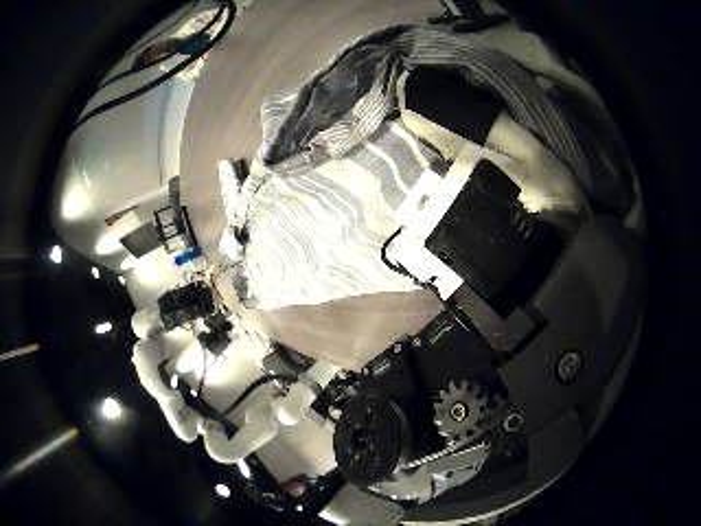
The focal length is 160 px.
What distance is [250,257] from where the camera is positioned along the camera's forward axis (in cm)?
38.7

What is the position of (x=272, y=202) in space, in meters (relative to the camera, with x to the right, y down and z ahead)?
(-0.124, -0.097, 0.264)

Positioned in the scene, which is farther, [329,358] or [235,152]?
[329,358]

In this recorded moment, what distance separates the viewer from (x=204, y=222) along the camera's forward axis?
63.6 cm

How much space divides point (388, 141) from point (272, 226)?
241mm

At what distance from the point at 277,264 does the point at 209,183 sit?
1.384 ft

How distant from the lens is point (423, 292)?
0.188 metres

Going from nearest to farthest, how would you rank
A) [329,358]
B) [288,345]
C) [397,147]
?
1. [397,147]
2. [329,358]
3. [288,345]

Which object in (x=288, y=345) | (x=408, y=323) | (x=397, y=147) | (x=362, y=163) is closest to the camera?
(x=397, y=147)

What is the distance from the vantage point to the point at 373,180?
161 mm

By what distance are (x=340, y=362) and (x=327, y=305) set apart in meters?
0.213

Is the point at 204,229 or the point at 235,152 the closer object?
the point at 235,152

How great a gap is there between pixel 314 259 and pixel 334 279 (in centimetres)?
4.5

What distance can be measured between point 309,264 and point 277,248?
8.4 centimetres

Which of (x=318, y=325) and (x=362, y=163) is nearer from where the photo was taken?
(x=362, y=163)

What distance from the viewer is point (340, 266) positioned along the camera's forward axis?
24.1 cm

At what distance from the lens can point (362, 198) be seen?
17.7 cm

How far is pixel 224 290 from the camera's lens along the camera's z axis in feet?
3.158

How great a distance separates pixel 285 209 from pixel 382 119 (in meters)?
0.192

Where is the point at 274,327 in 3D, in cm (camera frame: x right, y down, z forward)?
(-27.4, 27.0, 59.1)

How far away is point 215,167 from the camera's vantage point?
357 mm

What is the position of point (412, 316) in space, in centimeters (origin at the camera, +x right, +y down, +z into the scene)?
(9.4, 8.0, 21.2)

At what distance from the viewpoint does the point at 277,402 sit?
44.5cm
